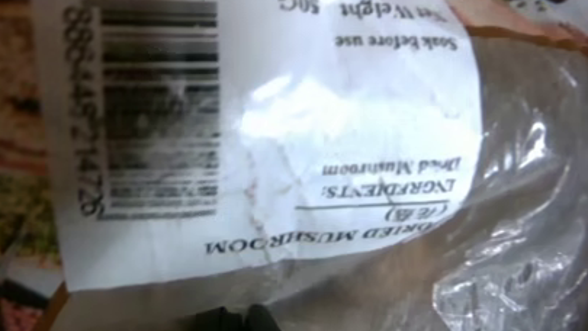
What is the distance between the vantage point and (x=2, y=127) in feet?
0.192

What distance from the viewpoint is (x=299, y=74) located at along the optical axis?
0.069 meters

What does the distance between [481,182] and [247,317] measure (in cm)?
5.2

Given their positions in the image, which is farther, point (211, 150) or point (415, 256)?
point (415, 256)

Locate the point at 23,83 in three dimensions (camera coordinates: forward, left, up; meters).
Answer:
(0.057, 0.035, 0.011)

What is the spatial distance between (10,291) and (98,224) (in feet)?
0.066

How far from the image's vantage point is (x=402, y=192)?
0.082 metres

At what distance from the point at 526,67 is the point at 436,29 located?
24mm

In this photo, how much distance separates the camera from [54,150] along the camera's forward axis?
6.1cm

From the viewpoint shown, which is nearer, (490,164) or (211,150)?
(211,150)

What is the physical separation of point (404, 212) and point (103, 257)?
0.050 metres

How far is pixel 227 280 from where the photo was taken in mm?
82

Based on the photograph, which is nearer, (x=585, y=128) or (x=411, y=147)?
(x=411, y=147)

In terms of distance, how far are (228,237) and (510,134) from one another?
58mm

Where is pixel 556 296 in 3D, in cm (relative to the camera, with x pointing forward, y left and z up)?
(12.0, -6.2, -3.1)

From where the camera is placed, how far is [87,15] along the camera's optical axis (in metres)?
0.057

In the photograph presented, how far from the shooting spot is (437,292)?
0.360 feet

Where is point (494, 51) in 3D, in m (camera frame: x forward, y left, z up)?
(0.089, -0.035, 0.020)

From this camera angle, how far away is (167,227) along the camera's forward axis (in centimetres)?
7.0

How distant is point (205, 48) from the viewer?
63 mm

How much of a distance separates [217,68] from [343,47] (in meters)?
0.020

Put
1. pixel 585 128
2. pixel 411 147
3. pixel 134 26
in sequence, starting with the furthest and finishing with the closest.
pixel 585 128
pixel 411 147
pixel 134 26

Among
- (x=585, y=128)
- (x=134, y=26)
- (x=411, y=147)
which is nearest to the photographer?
(x=134, y=26)
